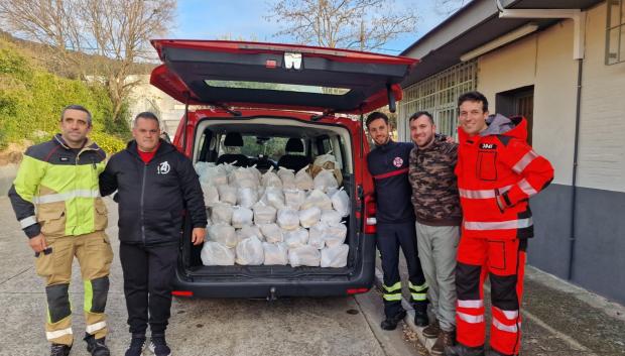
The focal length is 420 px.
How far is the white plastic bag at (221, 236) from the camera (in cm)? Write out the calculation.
Edges: (206, 235), (236, 235)
Physical size ≈ 23.8 cm
Size in the image = 236 - 206 = 30 px
Depth = focal length × physical size / size in the image = 420 × 23.8 / 30 = 333.2 cm
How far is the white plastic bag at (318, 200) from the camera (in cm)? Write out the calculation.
Edges: (301, 206), (332, 206)
Physical size ≈ 26.0 cm
Size in the image = 332 - 301 = 31 px
Depth = focal length × physical size / size in the image = 420 × 26.0 / 31 = 352.3 cm
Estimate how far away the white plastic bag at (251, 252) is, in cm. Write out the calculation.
Edges: (252, 235), (252, 265)
Physical size ≈ 23.8 cm
Size in the image = 265 - 235 = 30 px
Depth = focal length × physical size / size in the image = 420 × 23.8 / 30 = 333.2 cm
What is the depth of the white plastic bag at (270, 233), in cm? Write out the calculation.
Edges: (260, 232), (283, 232)
Physical size ≈ 18.6 cm
Size in the image = 283 - 260 = 23 px
Depth = focal length × physical size / size in the image = 420 × 18.6 / 23 = 339.7 cm
